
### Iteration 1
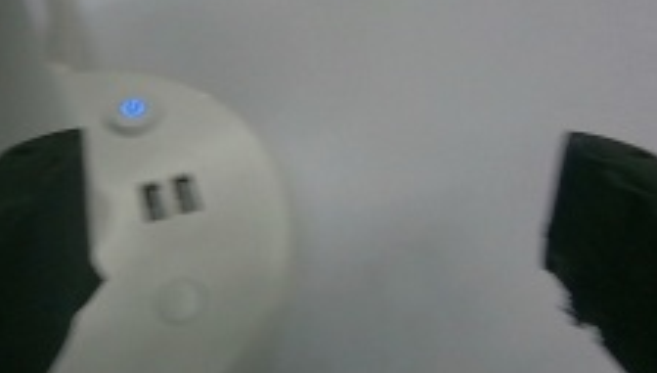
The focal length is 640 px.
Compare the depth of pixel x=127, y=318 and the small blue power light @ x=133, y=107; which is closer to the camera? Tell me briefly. Pixel x=127, y=318, it seems.

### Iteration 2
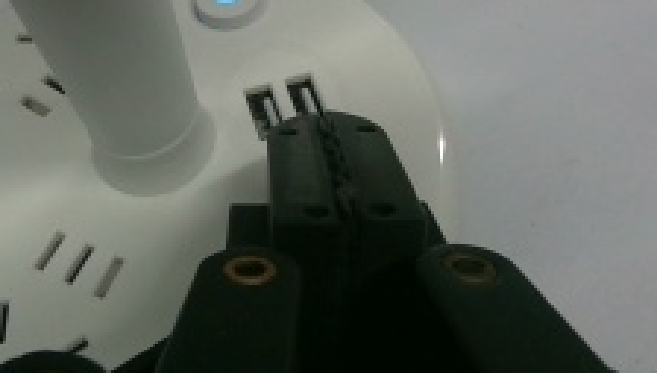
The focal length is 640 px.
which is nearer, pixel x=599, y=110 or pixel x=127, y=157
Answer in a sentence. Pixel x=127, y=157 is closer to the camera.
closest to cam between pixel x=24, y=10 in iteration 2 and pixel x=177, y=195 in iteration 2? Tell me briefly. Should be pixel x=24, y=10 in iteration 2.
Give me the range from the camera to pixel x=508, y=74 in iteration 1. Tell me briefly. 24.8 cm, roughly.
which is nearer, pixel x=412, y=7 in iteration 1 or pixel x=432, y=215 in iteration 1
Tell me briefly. Pixel x=432, y=215 in iteration 1.
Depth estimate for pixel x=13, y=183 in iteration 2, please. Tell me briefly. Estimated at 11.8 cm.
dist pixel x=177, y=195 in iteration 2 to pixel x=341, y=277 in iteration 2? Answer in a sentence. They're about 5.1 cm apart.
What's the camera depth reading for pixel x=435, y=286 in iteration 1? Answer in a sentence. That's 19.3 cm.
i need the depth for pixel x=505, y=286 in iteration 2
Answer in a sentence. It's 7.3 cm away.
